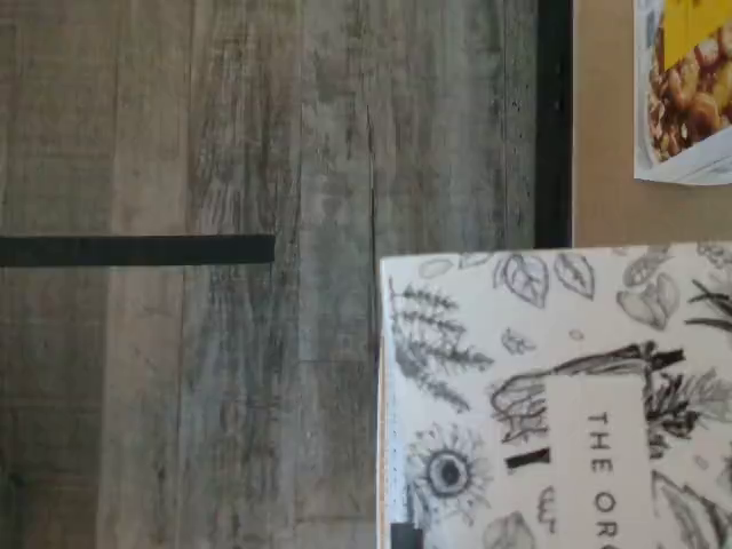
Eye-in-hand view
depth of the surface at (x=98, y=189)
43.8 centimeters.
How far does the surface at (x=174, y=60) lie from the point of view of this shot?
44.8 centimeters.
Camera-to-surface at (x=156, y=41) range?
44.8 centimeters.
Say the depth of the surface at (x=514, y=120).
45.5 centimeters.
